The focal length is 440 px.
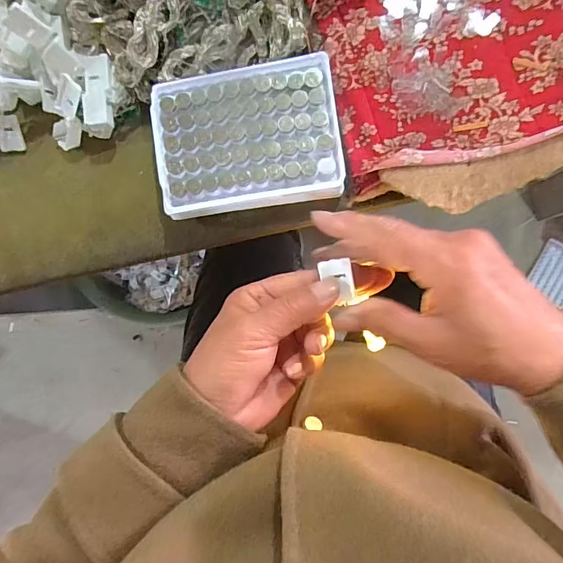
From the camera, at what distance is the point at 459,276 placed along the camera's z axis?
8.55 inches

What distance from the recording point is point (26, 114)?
1.129 feet

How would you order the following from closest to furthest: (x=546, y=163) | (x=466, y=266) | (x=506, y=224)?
(x=466, y=266), (x=546, y=163), (x=506, y=224)

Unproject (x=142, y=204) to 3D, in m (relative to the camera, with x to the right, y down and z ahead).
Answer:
(-0.107, -0.060, 0.338)

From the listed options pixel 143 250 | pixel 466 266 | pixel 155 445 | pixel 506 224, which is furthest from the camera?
pixel 506 224

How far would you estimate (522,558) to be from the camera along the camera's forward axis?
0.165 m

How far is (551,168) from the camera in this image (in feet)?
0.954

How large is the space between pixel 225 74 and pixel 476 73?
0.174 metres

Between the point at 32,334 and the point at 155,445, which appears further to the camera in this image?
the point at 32,334

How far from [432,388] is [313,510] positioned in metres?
0.206

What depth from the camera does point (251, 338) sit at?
24.6 centimetres

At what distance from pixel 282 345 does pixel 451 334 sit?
0.345ft

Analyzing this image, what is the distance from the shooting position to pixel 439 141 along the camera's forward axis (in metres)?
0.300

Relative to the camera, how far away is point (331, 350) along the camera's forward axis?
0.400 meters

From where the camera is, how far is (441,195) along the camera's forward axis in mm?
296

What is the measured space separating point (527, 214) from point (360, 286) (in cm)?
89.9

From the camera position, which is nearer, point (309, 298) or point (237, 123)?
point (309, 298)

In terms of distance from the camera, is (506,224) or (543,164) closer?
(543,164)

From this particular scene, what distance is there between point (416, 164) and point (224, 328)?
0.167 metres

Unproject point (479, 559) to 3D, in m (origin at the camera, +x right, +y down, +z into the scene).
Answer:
(0.075, 0.105, 0.166)

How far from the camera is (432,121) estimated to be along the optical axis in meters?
0.302

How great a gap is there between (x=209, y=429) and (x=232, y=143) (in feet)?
0.620

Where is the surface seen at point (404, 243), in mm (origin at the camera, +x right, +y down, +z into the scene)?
(64, -20, 228)
